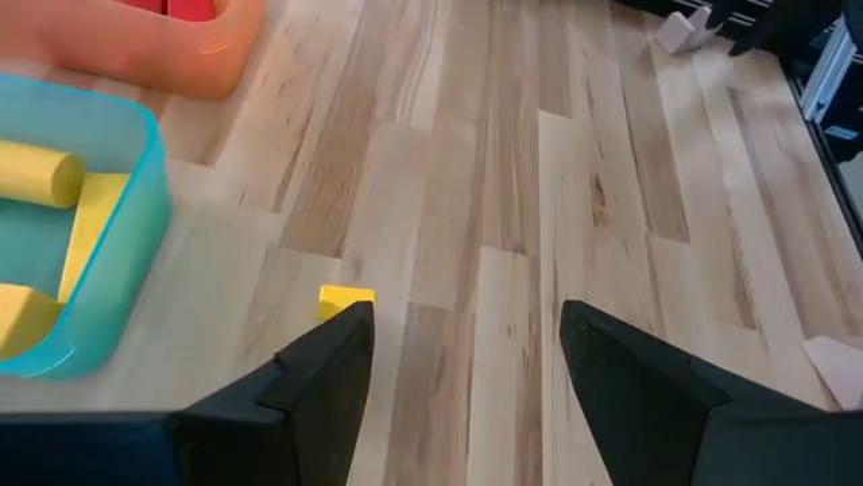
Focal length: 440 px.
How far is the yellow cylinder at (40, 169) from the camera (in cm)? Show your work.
Real size ~ 2.8 cm
Opposite edges: (34, 203), (44, 149)
Size in pixels = sqrt((44 - 34)**2 + (203 - 149)**2) = 55 px
Distance from the camera = focal length * real size / size in pixels = 440 * 2.8 / 55 = 22.4 cm
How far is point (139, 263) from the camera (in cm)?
22.0
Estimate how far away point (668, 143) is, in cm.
39.2
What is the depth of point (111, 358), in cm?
21.2
